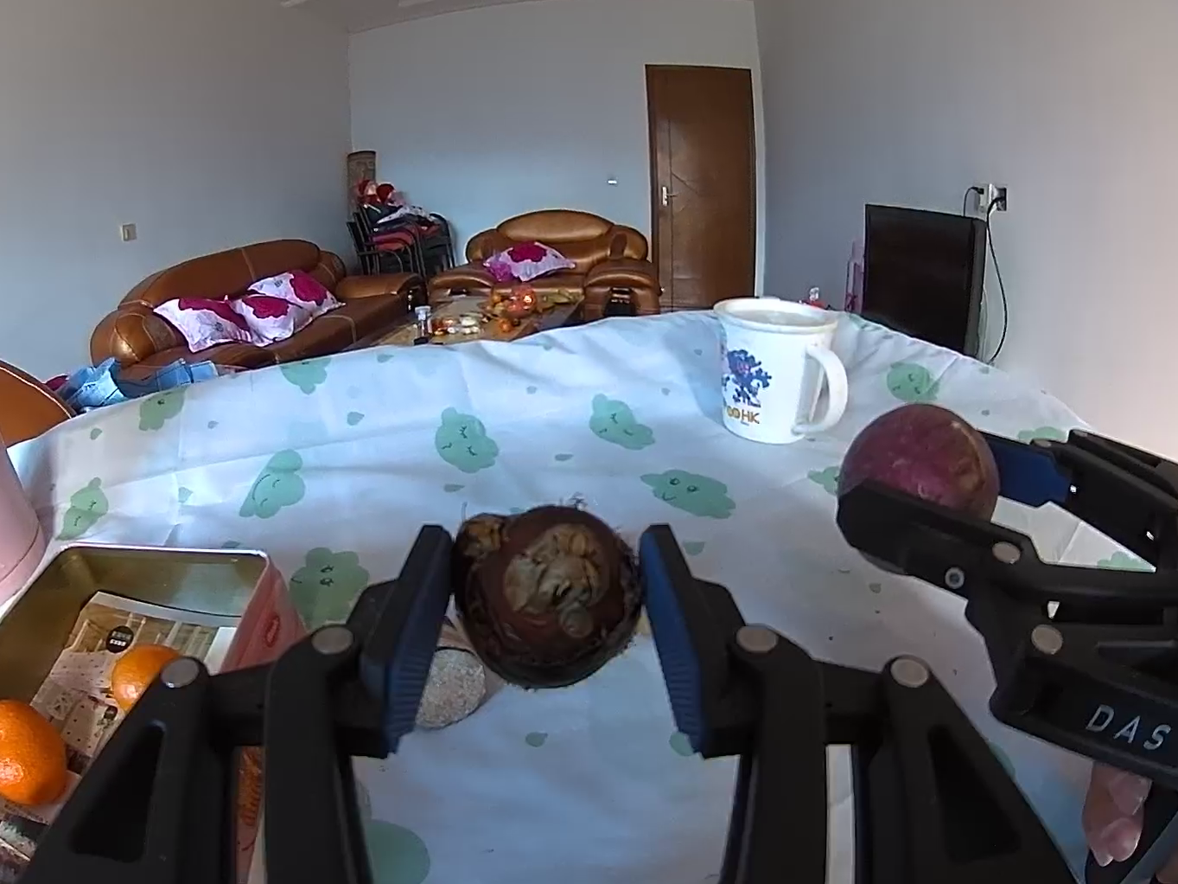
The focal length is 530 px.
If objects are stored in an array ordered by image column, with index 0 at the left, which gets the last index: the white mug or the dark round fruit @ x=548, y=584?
the white mug
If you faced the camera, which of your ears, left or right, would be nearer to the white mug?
left
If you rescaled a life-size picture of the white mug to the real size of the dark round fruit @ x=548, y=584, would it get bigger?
no
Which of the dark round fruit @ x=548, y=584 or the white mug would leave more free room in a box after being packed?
the dark round fruit
